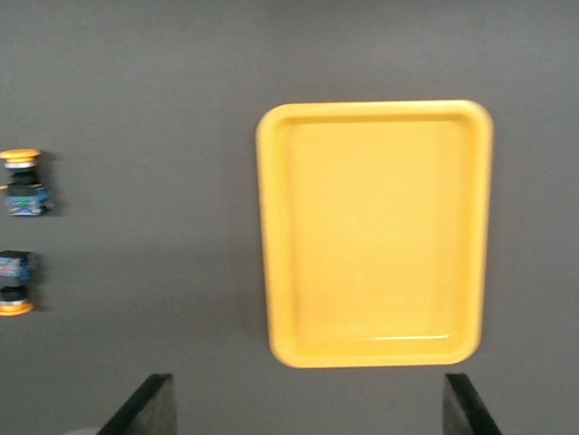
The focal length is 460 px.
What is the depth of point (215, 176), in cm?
56.6
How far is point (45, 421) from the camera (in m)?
0.657
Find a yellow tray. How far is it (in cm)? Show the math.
Position in the image: (376, 188)
Endpoints: (373, 103), (379, 364)
Apparent size = sqrt((379 - 373)^2 + (364 - 103)^2) = 261 px
Actual size: about 33.2 cm
Distance = focal length * actual size / apparent size = 460 * 33.2 / 261 = 58.5 cm
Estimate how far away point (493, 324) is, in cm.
61.2
